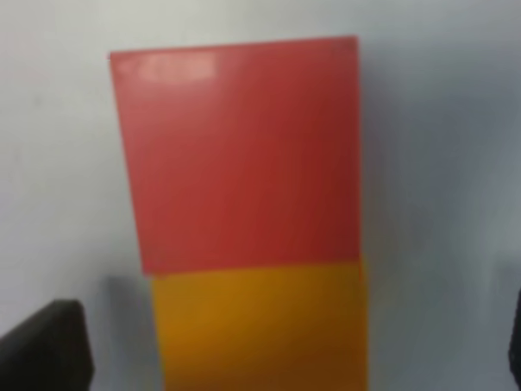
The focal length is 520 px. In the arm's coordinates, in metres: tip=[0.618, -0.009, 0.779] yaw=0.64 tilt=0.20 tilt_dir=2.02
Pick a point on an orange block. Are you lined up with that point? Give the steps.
Orange block: at (259, 331)
Going straight down, the gripper lands at: (288, 315)
Offset right in the picture ≈ -0.007 m
Offset up in the picture ≈ 0.001 m
Picture right, in the arm's axes = (cos(yaw), sin(yaw)) = (cos(0.64), sin(0.64)) = (0.802, 0.597)
Picture up, in the arm's axes = (-sin(yaw), cos(yaw)) = (-0.597, 0.802)
Move = offset right × picture right + offset up × picture up = -0.007 × (0.802, 0.597) + 0.001 × (-0.597, 0.802) = (-0.006, -0.003) m
Goal = tip + move = (0.618, -0.009) + (-0.006, -0.003) = (0.612, -0.012) m
Distance to move = √((-0.006)² + (-0.003)²) = 0.007 m
Lined up (within 0.02 m)? 0.007 < 0.02, so yes
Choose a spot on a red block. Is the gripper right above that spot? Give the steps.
Red block: at (241, 158)
Going straight down, the gripper lands at: (288, 315)
Offset right in the picture ≈ -0.011 m
Offset up in the picture ≈ 0.038 m
Picture right, in the arm's axes = (cos(yaw), sin(yaw)) = (cos(0.64), sin(0.64)) = (0.802, 0.597)
Picture up, in the arm's axes = (-sin(yaw), cos(yaw)) = (-0.597, 0.802)
Move = offset right × picture right + offset up × picture up = -0.011 × (0.802, 0.597) + 0.038 × (-0.597, 0.802) = (-0.032, 0.024) m
Goal = tip + move = (0.618, -0.009) + (-0.032, 0.024) = (0.586, 0.015) m
Distance to move = √((-0.032)² + 0.024²) = 0.040 m
Lined up (within 0.02 m)? 0.040 ≥ 0.02, so no
